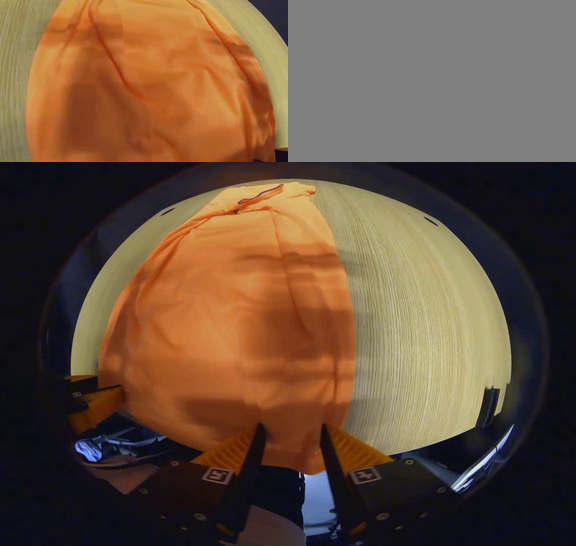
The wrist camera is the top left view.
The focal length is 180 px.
Between the orange shirt at (149,90) and point (32,149), the one lying at greater depth is the orange shirt at (149,90).
Between point (162,13) and point (86,148), the one that lies farther from the camera is point (162,13).
Checking point (29,138) against point (162,32), the one with less depth is point (29,138).
